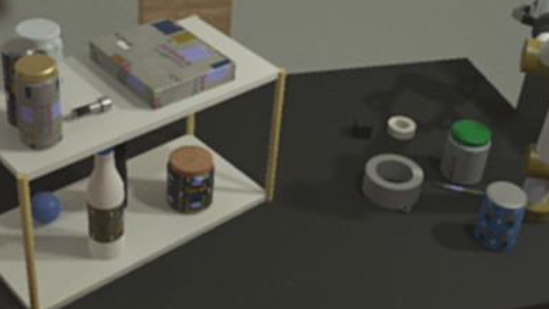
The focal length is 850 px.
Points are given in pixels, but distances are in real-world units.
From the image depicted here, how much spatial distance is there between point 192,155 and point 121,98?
0.753 feet

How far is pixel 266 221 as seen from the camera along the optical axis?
160.9 cm

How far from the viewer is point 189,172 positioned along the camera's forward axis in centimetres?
152.8

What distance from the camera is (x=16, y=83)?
1.188 m

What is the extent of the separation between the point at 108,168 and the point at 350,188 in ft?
1.766

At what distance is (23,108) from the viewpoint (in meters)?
1.204

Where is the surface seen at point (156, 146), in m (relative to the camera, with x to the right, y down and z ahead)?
(-0.246, -0.018, 1.769)

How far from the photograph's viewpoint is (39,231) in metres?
1.518

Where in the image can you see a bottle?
(105, 209)

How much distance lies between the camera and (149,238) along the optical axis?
1.527m

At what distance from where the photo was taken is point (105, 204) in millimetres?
1400

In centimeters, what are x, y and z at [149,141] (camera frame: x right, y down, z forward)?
(-26.2, -2.7, 177.9)

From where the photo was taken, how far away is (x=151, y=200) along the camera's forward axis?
1.610m

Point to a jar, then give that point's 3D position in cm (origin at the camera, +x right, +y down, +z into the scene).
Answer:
(189, 179), at (-15.3, 4.5, 153.5)
